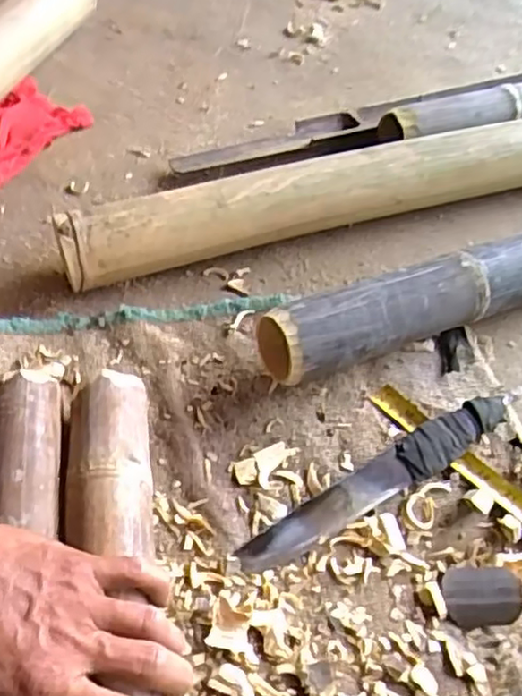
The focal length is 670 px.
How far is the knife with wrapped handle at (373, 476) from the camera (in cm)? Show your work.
Opposite edges: (245, 571), (505, 398)
True size ≈ 24.4 cm
Size in the image = √((505 - 245)² + (571 - 398)²) = 312 px
Depth = focal length × true size / size in the image = 670 × 24.4 / 312 = 52.4 cm
